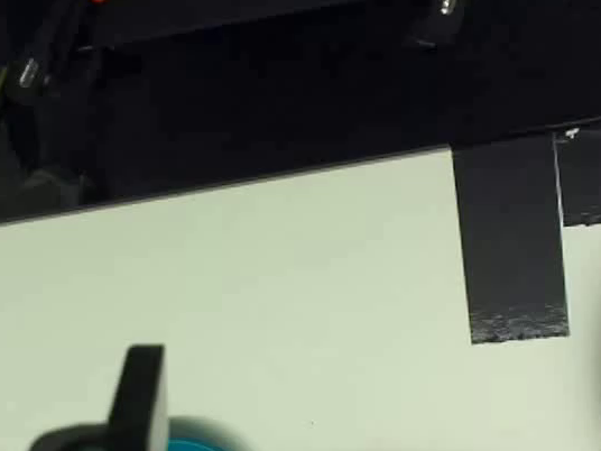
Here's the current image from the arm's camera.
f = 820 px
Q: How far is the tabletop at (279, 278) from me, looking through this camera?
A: 454 millimetres
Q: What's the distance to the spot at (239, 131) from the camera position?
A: 1059 millimetres
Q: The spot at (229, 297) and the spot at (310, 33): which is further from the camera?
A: The spot at (310, 33)
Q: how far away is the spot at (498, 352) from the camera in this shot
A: 453 millimetres
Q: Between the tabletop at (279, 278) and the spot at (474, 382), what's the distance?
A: 121 millimetres
